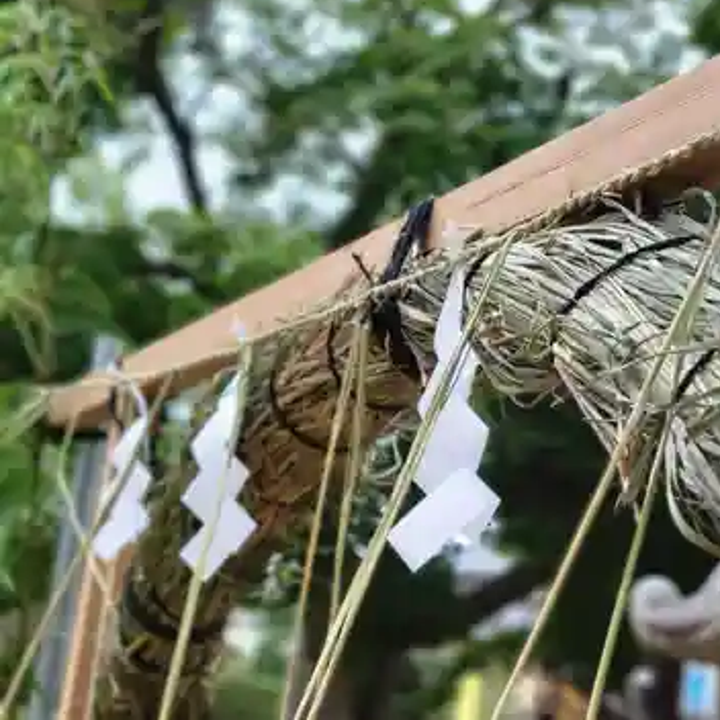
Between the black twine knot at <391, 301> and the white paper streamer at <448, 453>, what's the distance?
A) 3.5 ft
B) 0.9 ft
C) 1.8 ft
B
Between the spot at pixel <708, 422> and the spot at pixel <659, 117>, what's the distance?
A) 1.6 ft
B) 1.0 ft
B
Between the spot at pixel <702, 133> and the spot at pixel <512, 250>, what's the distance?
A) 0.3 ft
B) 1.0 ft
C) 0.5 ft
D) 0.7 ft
D
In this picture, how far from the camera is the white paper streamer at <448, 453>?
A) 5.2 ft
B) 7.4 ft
A
